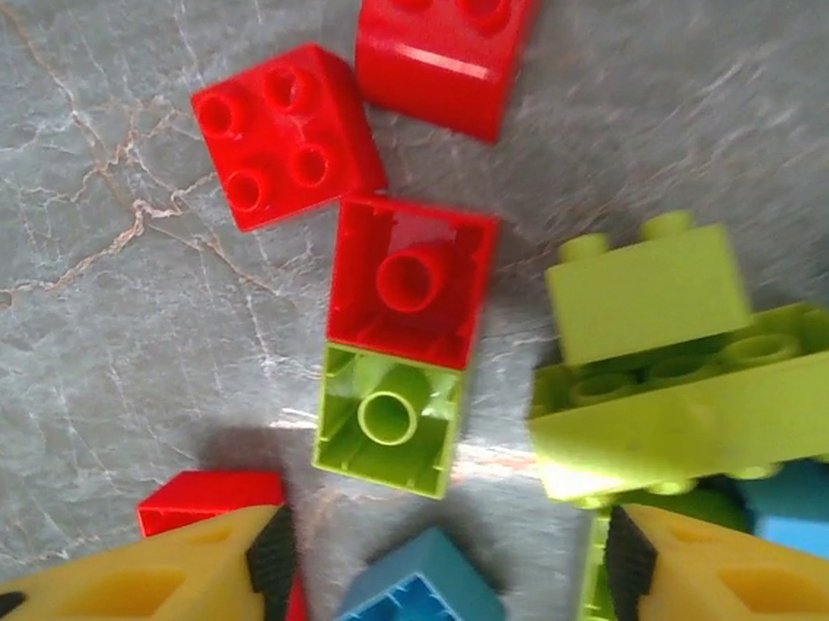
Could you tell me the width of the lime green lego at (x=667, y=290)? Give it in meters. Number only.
0.019
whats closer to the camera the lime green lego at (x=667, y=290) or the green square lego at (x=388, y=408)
lime green lego
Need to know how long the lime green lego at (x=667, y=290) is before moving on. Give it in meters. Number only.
0.032
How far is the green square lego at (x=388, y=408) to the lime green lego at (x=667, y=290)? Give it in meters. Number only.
0.068
